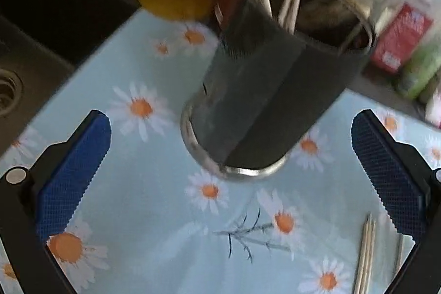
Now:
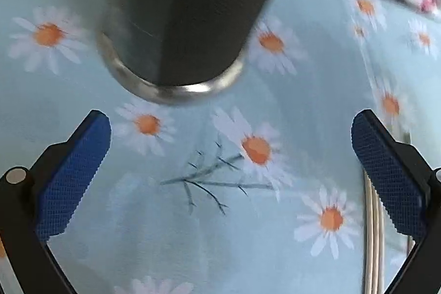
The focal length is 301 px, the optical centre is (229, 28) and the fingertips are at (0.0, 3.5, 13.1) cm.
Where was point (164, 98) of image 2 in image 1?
[223, 174]
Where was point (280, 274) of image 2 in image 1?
out of view
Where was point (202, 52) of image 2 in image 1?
[264, 150]
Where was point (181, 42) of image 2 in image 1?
[252, 142]
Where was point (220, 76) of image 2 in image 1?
[269, 166]
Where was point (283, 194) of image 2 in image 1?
[296, 256]
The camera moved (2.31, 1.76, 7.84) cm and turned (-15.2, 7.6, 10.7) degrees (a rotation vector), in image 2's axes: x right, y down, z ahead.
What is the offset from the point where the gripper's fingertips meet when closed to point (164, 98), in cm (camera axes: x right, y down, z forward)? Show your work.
Match in image 1: (223, 174)
Lens distortion: too large to triangulate
Depth ≈ 19.5 cm
Right of the camera ≈ -4.4 cm
Down from the camera ≈ 4.7 cm
Offset = (right, down, depth) − fingertips = (-4.4, 4.7, 19.5) − (0.0, 3.5, 13.1) = (-4.4, 1.2, 6.4) cm
Is that point where the fingertips would close? no
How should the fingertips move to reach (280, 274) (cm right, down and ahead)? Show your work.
Match in image 1: out of view, so can't triangulate
Depth ≈ 13.7 cm
Right of the camera ≈ 3.1 cm
Down from the camera ≈ 15.1 cm
Offset = (right, down, depth) − fingertips = (3.1, 15.1, 13.7) − (0.0, 3.5, 13.1) = (3.1, 11.6, 0.6) cm
Is that point where the fingertips would close? no
